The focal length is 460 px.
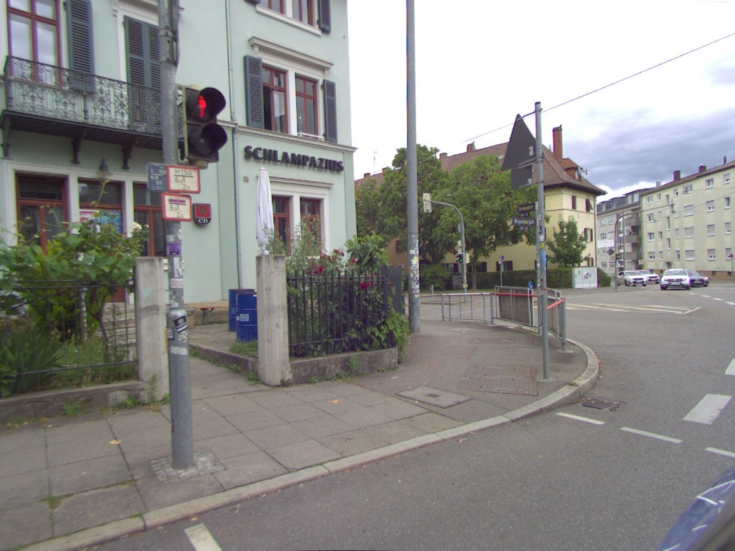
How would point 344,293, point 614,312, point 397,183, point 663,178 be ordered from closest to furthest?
point 344,293 < point 614,312 < point 397,183 < point 663,178

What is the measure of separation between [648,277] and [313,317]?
49.8 m

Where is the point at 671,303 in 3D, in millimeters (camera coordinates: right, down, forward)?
(12168, 1080, 18959)

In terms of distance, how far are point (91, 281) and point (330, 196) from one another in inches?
383

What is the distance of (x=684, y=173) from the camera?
229 ft

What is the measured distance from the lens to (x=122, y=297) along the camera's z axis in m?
10.0

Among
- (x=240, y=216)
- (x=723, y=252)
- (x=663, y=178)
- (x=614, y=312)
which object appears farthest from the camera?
(x=663, y=178)

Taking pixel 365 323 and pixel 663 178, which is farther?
pixel 663 178

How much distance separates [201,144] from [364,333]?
4.27m

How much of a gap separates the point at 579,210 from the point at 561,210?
3.34 metres

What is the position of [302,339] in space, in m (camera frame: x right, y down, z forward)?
(-0.94, 0.89, 6.58)

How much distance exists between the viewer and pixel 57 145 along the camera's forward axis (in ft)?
29.1

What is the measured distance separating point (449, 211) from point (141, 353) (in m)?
31.8

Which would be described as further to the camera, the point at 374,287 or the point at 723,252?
the point at 723,252

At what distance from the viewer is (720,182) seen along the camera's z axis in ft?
186

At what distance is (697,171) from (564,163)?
112ft

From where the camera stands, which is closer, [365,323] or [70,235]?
[70,235]

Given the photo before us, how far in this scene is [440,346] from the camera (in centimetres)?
927

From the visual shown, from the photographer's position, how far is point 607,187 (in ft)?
161

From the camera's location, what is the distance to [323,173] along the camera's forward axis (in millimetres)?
13927

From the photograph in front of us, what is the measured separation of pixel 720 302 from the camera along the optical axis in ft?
61.5

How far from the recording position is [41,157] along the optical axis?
8691 mm

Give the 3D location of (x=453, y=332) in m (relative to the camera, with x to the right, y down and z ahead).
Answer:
(2.19, 1.40, 11.80)
